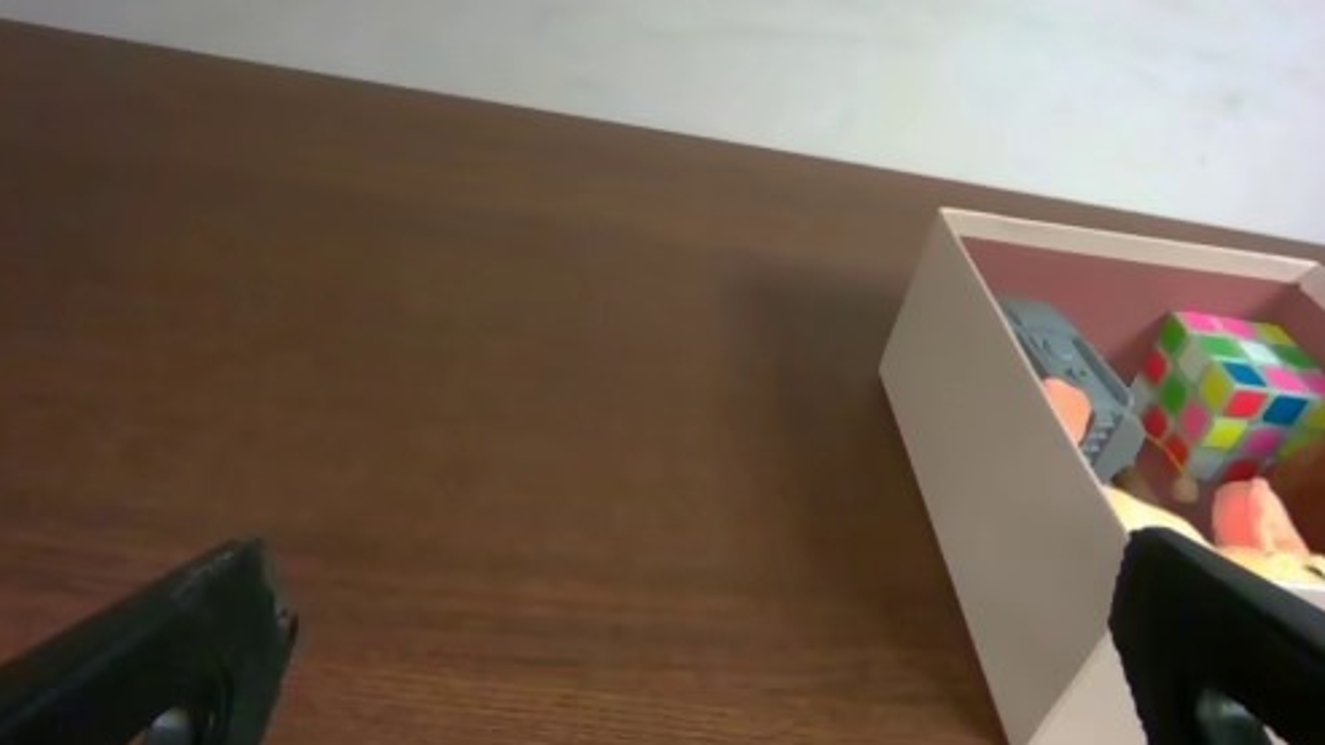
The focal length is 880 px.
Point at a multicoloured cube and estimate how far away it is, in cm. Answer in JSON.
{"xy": [1234, 399], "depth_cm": 37.3}
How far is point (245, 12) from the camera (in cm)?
57.6
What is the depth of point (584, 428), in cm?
35.4
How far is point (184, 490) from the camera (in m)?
0.29
